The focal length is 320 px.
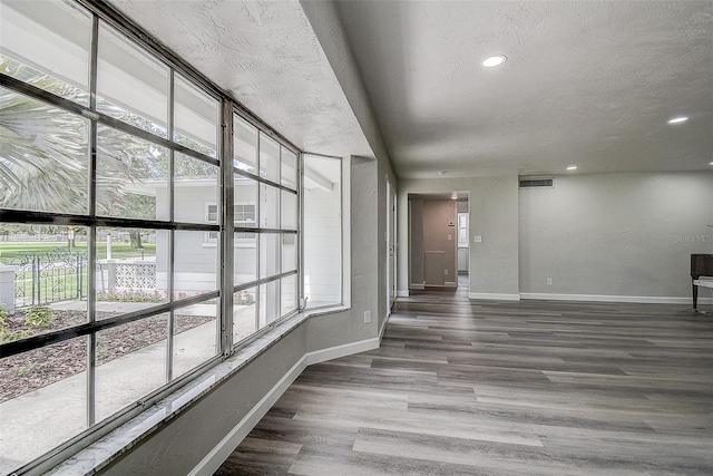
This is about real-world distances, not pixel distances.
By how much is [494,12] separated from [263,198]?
1.79 metres

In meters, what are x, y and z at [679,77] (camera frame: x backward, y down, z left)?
(-2.34, -1.16, -2.34)

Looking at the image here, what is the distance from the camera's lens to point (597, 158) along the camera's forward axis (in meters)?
4.82

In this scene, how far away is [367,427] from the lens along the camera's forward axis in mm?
2008

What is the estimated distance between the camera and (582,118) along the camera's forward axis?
3176 mm

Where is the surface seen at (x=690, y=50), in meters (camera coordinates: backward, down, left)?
(-2.00, -1.16, -2.07)

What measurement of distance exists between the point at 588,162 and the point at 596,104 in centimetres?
270

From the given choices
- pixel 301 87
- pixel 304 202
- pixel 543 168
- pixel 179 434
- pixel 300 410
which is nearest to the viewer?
pixel 179 434

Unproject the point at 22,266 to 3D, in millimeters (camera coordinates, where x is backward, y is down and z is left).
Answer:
(-946, 85, 978)

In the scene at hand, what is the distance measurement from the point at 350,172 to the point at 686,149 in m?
4.62

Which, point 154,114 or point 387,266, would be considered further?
point 387,266

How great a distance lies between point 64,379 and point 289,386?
1.71m

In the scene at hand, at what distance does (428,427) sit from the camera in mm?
2004

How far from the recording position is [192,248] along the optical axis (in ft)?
5.49

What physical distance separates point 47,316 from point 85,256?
212mm

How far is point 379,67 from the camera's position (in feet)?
7.28

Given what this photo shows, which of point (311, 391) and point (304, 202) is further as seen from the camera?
point (304, 202)

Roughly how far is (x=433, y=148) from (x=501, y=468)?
3.53 metres

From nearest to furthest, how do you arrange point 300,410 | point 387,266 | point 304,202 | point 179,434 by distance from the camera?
point 179,434 < point 300,410 < point 304,202 < point 387,266

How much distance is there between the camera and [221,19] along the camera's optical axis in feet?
3.88

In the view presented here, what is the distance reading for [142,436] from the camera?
115 cm

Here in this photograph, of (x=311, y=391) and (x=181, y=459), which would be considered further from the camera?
(x=311, y=391)

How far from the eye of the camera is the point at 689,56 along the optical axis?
6.77 ft
